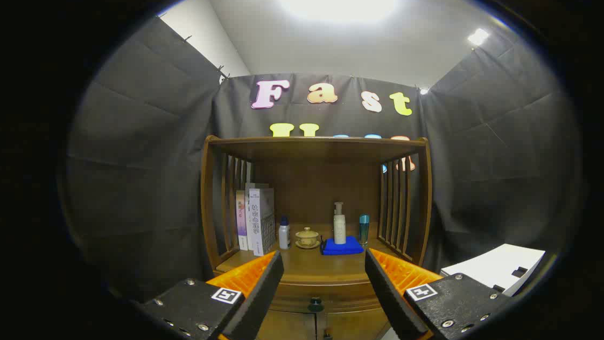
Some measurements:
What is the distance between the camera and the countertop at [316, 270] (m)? Looks like 0.399 m.
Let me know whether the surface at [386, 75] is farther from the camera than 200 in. no
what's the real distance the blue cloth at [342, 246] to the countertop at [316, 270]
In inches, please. Estimated: 6.7 in.
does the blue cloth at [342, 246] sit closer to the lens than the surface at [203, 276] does yes
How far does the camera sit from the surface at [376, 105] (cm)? Roughly 123.1 cm.
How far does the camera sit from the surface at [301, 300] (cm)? That's 31.3 cm.
